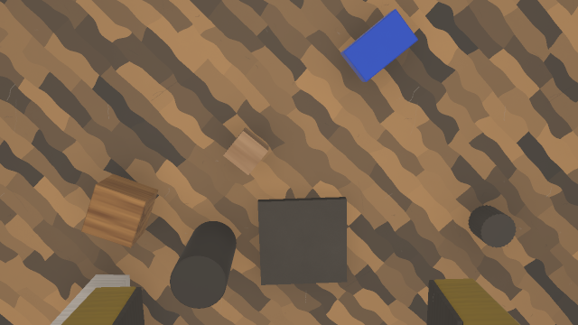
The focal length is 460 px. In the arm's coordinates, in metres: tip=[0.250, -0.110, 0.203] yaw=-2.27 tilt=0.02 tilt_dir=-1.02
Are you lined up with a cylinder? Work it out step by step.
Cylinder: pixel (204, 265)
Spot straight below the gripper: (280, 143)
Gap right in the picture ≈ -0.049 m
Gap up in the picture ≈ -0.067 m
Picture right, in the arm's axes = (cos(yaw), sin(yaw)) = (cos(-2.27), sin(-2.27)) = (-0.644, -0.765)
Picture up, in the arm's axes = (-sin(yaw), cos(yaw)) = (0.765, -0.644)
Move = gap right · picture right + gap up · picture up = -0.049 · (-0.644, -0.765) + (-0.067) · (0.765, -0.644) = (-0.020, 0.081) m
Goal = tip + move = (0.250, -0.110) + (-0.020, 0.081) = (0.230, -0.029) m
Length of the move = √((-0.020)² + 0.081²) = 0.083 m
Lined up (within 0.02 m)? 0.083 ≥ 0.02, so no
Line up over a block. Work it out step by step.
Block: pixel (247, 151)
Spot straight below the gripper: (280, 143)
Gap right in the picture ≈ -0.024 m
Gap up in the picture ≈ -0.002 m
Picture right, in the arm's axes = (cos(yaw), sin(yaw)) = (cos(-2.27), sin(-2.27)) = (-0.644, -0.765)
Picture up, in the arm's axes = (-sin(yaw), cos(yaw)) = (0.765, -0.644)
Move = gap right · picture right + gap up · picture up = -0.024 · (-0.644, -0.765) + (-0.002) · (0.765, -0.644) = (0.014, 0.020) m
Goal = tip + move = (0.250, -0.110) + (0.014, 0.020) = (0.264, -0.090) m
Length of the move = √(0.014² + 0.020²) = 0.024 m
Already lined up (within 0.02 m)? 0.024 ≥ 0.02, so no
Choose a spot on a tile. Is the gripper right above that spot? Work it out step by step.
Tile: pixel (302, 240)
Spot straight below the gripper: (280, 143)
Gap right in the picture ≈ 0.016 m
Gap up in the picture ≈ -0.077 m
Picture right, in the arm's axes = (cos(yaw), sin(yaw)) = (cos(-2.27), sin(-2.27)) = (-0.644, -0.765)
Picture up, in the arm's axes = (-sin(yaw), cos(yaw)) = (0.765, -0.644)
Move = gap right · picture right + gap up · picture up = 0.016 · (-0.644, -0.765) + (-0.077) · (0.765, -0.644) = (-0.069, 0.037) m
Goal = tip + move = (0.250, -0.110) + (-0.069, 0.037) = (0.181, -0.073) m
Length of the move = √((-0.069)² + 0.037²) = 0.078 m
Lined up (within 0.02 m)? 0.078 ≥ 0.02, so no
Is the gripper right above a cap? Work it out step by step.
Cap: pixel (491, 226)
Spot straight below the gripper: (280, 143)
Gap right in the picture ≈ 0.156 m
Gap up in the picture ≈ -0.062 m
Picture right, in the arm's axes = (cos(yaw), sin(yaw)) = (cos(-2.27), sin(-2.27)) = (-0.644, -0.765)
Picture up, in the arm's axes = (-sin(yaw), cos(yaw)) = (0.765, -0.644)
Move = gap right · picture right + gap up · picture up = 0.156 · (-0.644, -0.765) + (-0.062) · (0.765, -0.644) = (-0.148, -0.079) m
Goal = tip + move = (0.250, -0.110) + (-0.148, -0.079) = (0.102, -0.189) m
Length of the move = √((-0.148)² + (-0.079)²) = 0.168 m
Lined up (within 0.02 m)? 0.168 ≥ 0.02, so no
